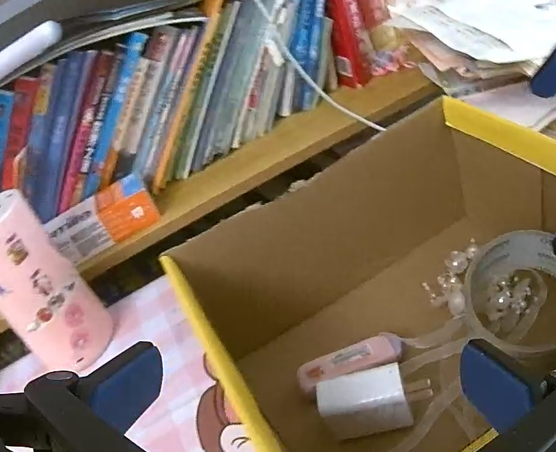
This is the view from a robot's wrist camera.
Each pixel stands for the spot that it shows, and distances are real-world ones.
Prompt: How far are point (78,197) and point (129,69) from each other?
Response: As the crow flies, point (78,197) to point (129,69) is 15.0cm.

Prompt: At what distance from the camera does point (541,234) appear?
Response: The distance between the lens and point (541,234) is 28.1cm.

Prompt: Point (78,197) — depth?
Response: The z-distance from the camera to point (78,197) is 52.1cm.

Prompt: Work out which of point (453,423) and point (149,66) is closer to the camera.
Response: Of the two, point (453,423) and point (149,66), the one nearest the camera is point (453,423).

Prompt: camera to point (129,69) distance pls
Response: From the viewpoint of this photo, point (129,69) is 48.1cm away.

Prompt: Is point (275,207) nearer the camera than point (393,7), or is it the reverse?
Response: Weighing point (275,207) against point (393,7) for camera distance, the nearer is point (275,207).

Prompt: Say how far point (453,423) is from point (393,7).
Response: A straight line from point (453,423) to point (393,7) would be 43.0cm long.

